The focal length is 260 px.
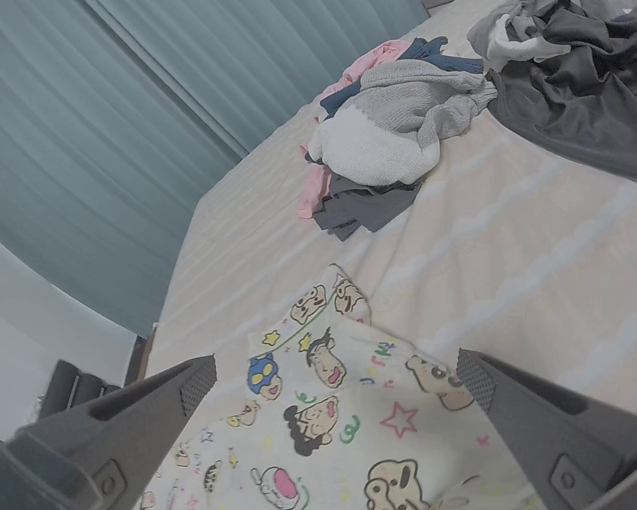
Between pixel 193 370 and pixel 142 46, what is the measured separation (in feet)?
4.665

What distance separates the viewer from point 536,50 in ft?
0.629

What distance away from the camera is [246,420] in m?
0.231

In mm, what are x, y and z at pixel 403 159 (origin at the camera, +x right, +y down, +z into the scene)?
(94, -105, 263)

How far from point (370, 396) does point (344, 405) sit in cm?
2.4

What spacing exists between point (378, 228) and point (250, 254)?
262mm

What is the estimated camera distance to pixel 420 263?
0.752ft

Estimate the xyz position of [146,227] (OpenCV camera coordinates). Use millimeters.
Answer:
(-1032, -144, 1366)

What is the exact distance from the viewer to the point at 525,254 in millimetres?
168

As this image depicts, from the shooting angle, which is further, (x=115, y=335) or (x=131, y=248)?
(x=115, y=335)

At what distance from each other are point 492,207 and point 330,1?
4.439 ft

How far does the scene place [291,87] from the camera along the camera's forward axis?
1.109 meters

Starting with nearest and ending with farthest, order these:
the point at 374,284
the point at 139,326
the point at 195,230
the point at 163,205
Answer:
1. the point at 374,284
2. the point at 195,230
3. the point at 163,205
4. the point at 139,326

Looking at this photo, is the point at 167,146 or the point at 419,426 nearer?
the point at 419,426

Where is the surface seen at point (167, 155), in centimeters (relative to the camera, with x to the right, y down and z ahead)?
(-79.4, -50.1, 116.2)

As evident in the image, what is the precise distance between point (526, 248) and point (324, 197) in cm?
26.3

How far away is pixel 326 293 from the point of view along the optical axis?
277mm

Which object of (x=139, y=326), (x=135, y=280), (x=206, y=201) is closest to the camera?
(x=206, y=201)

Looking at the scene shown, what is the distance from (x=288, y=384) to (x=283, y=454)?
63 mm

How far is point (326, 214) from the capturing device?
33.1 cm

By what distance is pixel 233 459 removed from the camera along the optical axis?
0.714ft

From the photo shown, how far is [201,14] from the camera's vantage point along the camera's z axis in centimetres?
79.5

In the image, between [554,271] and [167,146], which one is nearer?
[554,271]
